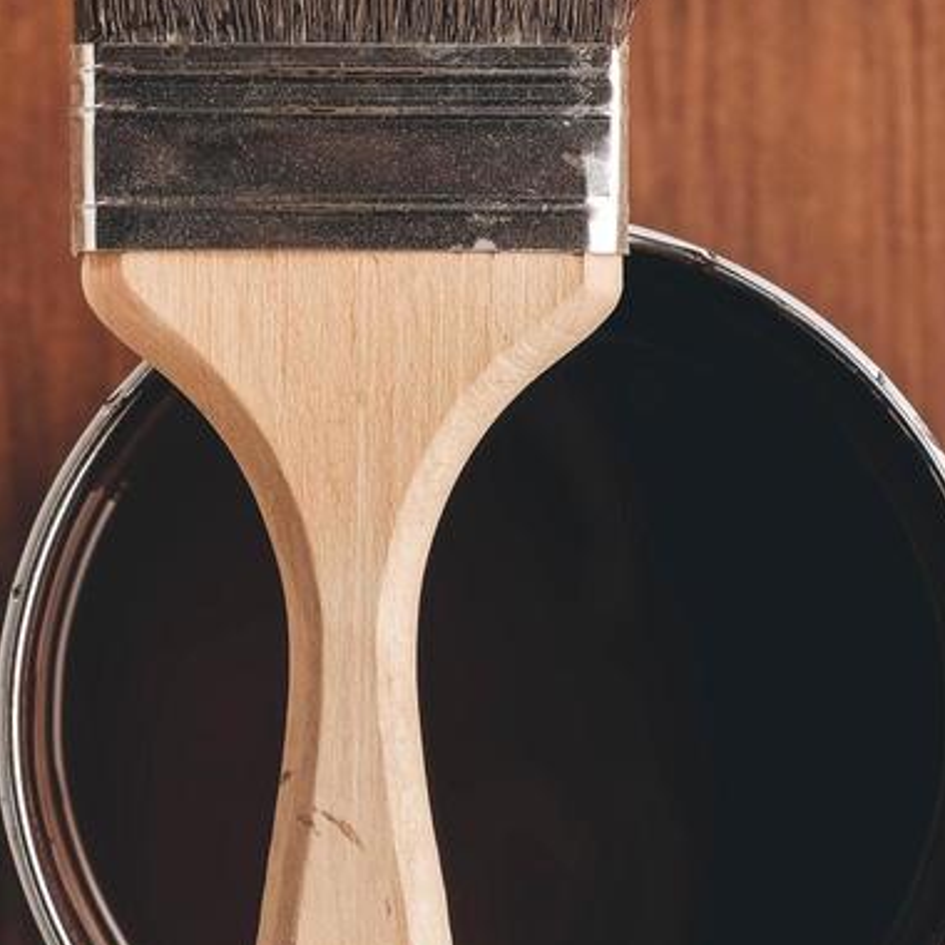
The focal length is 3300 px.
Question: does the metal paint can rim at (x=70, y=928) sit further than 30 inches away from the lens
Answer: No

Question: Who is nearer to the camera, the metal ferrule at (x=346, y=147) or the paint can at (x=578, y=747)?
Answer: The metal ferrule

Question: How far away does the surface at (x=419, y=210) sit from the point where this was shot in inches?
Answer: 14.5 inches

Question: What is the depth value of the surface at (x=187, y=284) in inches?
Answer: 14.5 inches

